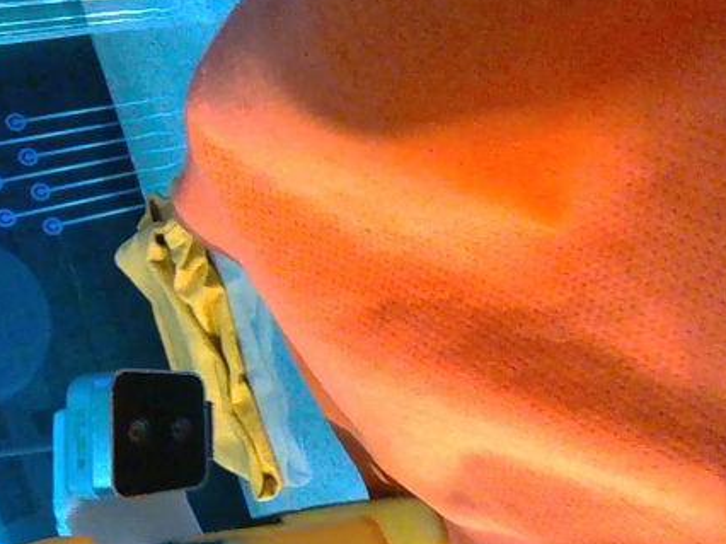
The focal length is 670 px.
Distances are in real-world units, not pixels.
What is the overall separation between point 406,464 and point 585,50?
0.095m

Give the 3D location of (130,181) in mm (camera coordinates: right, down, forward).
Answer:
(-251, -97, 758)

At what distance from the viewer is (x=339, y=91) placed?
0.108m

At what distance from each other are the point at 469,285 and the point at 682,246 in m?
0.035

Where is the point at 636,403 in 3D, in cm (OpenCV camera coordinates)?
(4.0, 1.9, 9.4)

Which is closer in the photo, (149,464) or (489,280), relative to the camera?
(489,280)

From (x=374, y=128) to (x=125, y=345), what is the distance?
0.692m

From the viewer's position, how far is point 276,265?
0.446 ft

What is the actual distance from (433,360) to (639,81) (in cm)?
5.7

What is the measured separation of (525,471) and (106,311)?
688 millimetres

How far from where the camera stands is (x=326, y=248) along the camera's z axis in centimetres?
12.6

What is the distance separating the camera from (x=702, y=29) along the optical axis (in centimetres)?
7.6

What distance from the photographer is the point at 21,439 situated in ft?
2.279

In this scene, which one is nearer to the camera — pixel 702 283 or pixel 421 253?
pixel 702 283

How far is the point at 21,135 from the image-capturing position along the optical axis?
72.6 centimetres

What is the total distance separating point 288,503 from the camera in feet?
1.594

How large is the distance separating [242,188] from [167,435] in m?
0.131

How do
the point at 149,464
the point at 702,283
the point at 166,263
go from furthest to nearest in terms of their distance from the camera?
the point at 166,263 > the point at 149,464 > the point at 702,283

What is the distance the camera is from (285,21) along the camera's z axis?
114 millimetres

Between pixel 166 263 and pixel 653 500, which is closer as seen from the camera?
pixel 653 500

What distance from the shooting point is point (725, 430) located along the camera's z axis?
86 millimetres

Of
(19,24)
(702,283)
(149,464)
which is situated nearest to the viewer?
(702,283)

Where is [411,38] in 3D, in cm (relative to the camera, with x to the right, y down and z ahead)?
(0.7, -3.4, 9.9)
